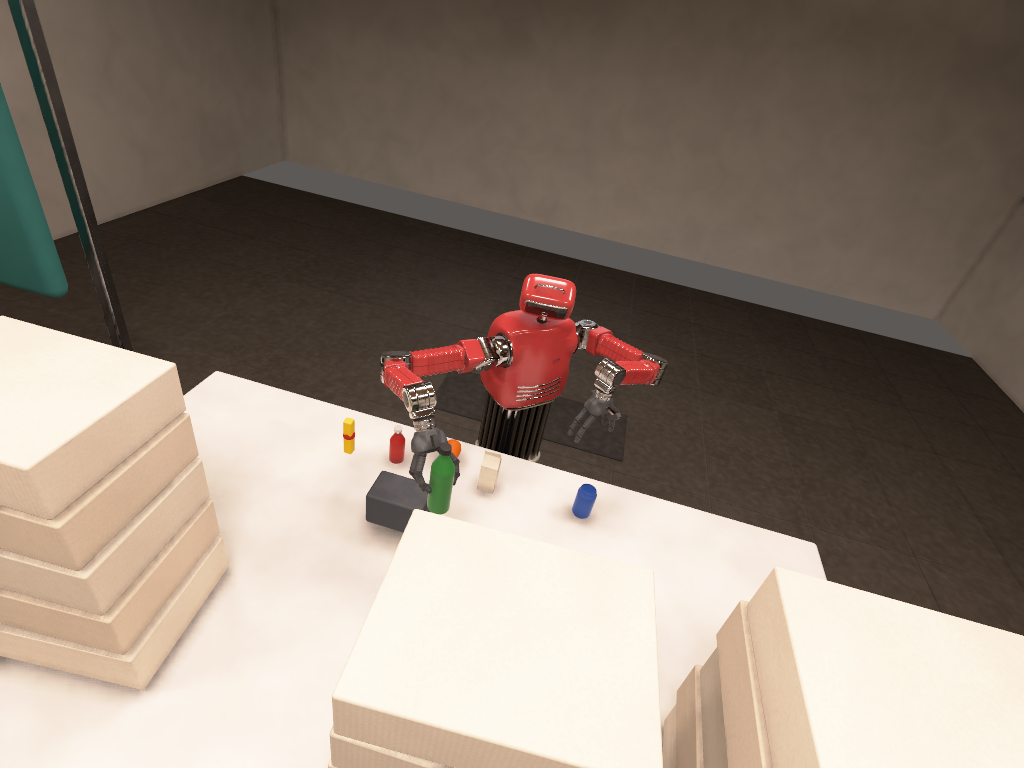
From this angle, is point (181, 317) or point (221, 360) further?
point (181, 317)

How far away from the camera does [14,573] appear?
104.3cm

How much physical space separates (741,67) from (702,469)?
4.454 meters

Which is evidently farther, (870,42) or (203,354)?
(870,42)

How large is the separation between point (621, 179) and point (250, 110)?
441.6 centimetres

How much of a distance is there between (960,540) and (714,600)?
2.722 metres

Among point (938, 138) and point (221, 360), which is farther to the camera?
point (938, 138)

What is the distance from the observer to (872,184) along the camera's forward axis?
581.4cm

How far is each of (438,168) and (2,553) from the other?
256.47 inches

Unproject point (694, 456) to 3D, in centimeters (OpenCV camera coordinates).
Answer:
(120.6, 47.9, 356.7)

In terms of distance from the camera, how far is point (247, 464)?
180.7 cm

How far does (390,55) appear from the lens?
6.214m

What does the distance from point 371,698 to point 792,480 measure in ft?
11.214

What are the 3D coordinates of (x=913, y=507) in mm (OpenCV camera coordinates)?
(2615, 804, 3517)

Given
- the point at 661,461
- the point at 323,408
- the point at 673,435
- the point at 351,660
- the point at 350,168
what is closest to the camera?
the point at 351,660

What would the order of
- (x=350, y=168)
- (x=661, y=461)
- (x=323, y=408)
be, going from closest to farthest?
(x=323, y=408) < (x=661, y=461) < (x=350, y=168)

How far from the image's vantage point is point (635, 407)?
3910 mm

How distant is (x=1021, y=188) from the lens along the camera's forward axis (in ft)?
18.158

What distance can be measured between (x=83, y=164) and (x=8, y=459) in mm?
4998

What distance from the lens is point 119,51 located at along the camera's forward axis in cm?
457.7

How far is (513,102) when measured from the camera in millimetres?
6185

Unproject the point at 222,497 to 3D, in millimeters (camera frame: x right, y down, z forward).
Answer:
(-903, 354, 1683)

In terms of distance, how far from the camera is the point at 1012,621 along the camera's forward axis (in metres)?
2.883
